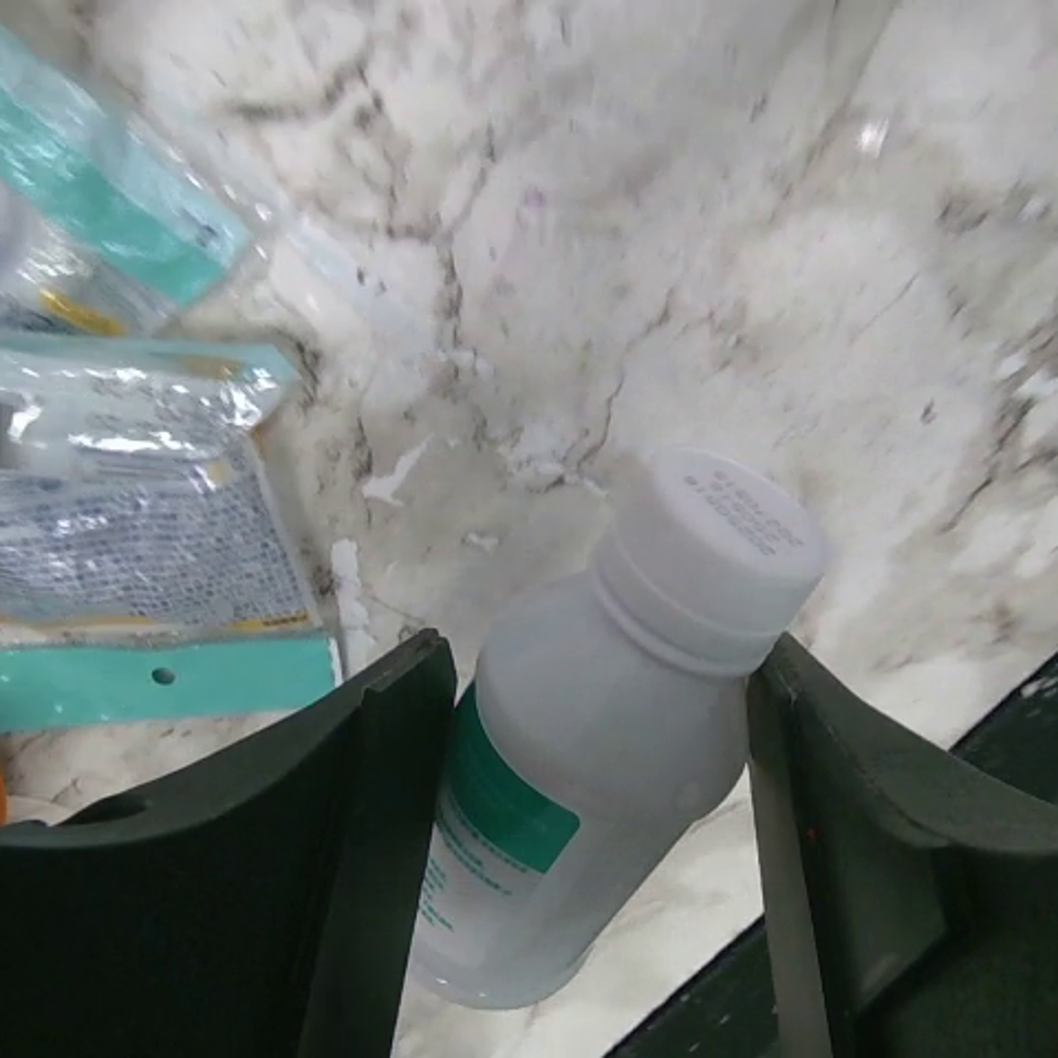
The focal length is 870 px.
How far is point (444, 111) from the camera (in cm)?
17.0
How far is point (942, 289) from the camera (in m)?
0.206
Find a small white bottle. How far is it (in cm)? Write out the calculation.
Pixel: (598, 739)
Opposite edges: (474, 680), (729, 790)
Span in the image = √((729 - 474)² + (790 - 680)²) = 278 px
True span ≈ 4.1 cm
Distance from the camera = focal length · true span / span in the image = 870 · 4.1 / 278 = 12.8 cm
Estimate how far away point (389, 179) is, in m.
0.172
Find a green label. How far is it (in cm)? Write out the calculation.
Pixel: (530, 827)
Opposite edges: (453, 734), (554, 861)
Span in the image = √((554 - 453)² + (861 - 734)²) = 162 px
True span ≈ 2.4 cm
Distance from the camera = focal length · true span / span in the image = 870 · 2.4 / 162 = 12.9 cm
